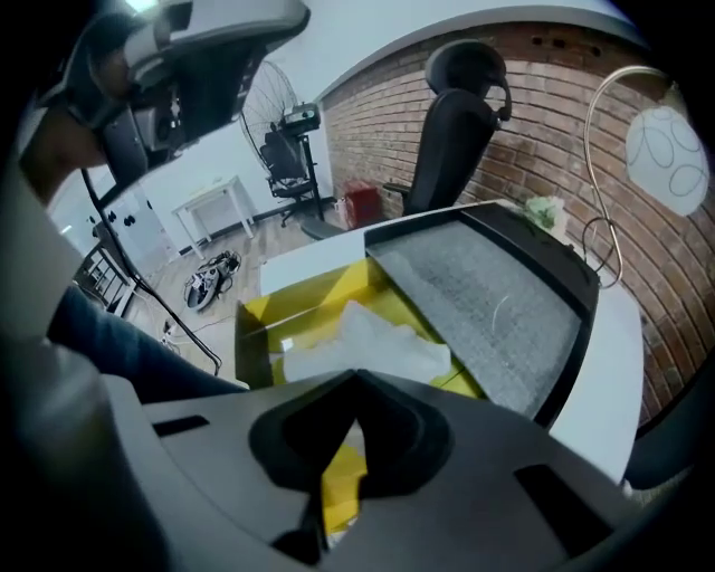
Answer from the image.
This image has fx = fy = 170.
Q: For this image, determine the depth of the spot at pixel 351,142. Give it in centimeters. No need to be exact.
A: 130 centimetres
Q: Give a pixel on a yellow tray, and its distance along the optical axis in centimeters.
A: 301,308, 18 centimetres
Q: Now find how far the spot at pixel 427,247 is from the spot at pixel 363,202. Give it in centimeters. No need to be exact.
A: 128 centimetres
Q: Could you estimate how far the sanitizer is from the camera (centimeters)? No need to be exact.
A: I don't see any sanitizer in this image.
